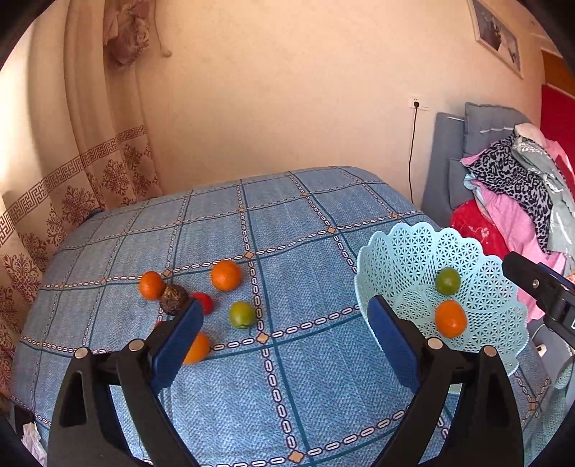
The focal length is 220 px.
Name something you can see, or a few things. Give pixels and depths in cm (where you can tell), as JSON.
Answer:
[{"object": "dark brown fruit", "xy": [173, 298], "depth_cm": 23.0}, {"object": "green tomato", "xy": [447, 280], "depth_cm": 20.3}, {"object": "patterned curtain", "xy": [72, 180]}, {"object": "orange fruit", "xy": [450, 318], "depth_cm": 16.0}, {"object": "light blue lattice basket", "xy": [403, 252], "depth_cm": 24.7}, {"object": "bedspread", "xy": [295, 223], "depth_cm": 35.6}]

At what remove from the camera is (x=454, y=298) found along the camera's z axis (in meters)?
0.210

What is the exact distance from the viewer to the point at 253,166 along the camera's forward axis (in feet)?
3.649

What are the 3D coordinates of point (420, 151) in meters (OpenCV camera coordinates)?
(0.900, -0.567, 1.193)

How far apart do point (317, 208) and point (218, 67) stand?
919 millimetres

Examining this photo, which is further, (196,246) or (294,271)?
(196,246)

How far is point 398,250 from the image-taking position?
9.66 inches

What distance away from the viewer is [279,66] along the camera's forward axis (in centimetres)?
82.6

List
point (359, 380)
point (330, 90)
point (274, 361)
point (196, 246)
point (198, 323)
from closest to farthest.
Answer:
point (198, 323), point (359, 380), point (274, 361), point (196, 246), point (330, 90)

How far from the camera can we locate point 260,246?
32.2cm

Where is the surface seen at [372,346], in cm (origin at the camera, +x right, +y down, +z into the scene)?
(8.7, 11.0, 18.9)

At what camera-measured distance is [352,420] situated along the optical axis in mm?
135

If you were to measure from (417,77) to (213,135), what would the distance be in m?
1.249

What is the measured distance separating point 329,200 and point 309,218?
2.55 inches

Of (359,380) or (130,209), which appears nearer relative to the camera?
(359,380)

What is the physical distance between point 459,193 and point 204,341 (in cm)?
152.3

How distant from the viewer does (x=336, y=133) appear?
3.521ft

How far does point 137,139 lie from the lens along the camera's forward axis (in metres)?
0.824
